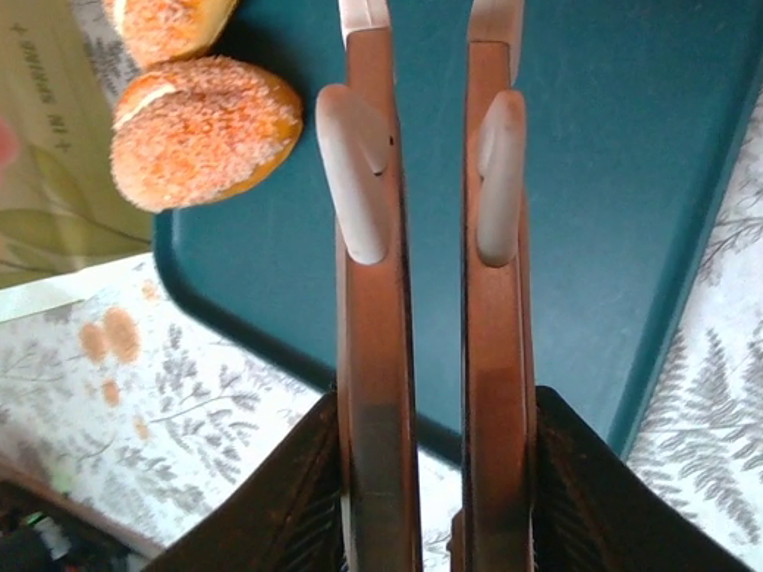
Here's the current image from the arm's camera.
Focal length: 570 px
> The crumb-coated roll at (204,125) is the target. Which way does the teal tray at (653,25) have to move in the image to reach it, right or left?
left
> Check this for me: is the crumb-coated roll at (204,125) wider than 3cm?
Yes.
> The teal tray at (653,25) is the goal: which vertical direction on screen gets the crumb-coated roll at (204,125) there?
up
